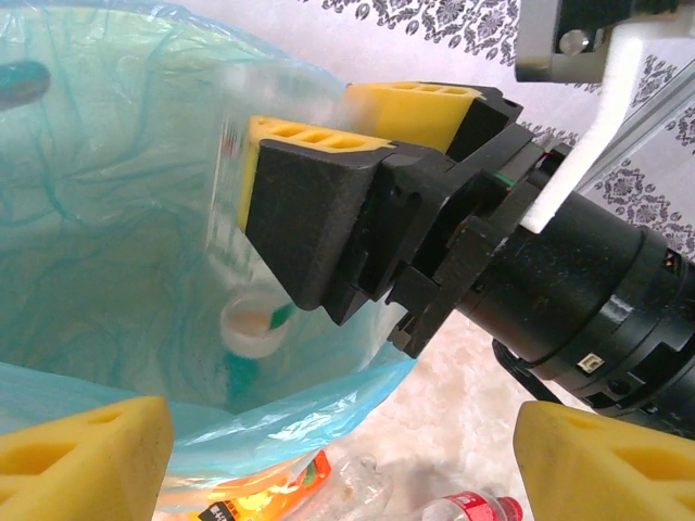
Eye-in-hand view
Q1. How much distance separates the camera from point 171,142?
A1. 324 mm

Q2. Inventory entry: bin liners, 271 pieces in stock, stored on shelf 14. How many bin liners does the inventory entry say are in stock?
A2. The entry says there are 271 pieces in stock.

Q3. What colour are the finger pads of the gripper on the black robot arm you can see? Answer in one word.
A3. Yellow

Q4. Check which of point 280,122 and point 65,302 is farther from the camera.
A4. point 65,302

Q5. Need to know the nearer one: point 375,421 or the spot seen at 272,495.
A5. the spot seen at 272,495

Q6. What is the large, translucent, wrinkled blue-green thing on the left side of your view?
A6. It is a plastic bag, opened up like a bin liner.

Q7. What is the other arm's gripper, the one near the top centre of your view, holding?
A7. A clear, transparent object

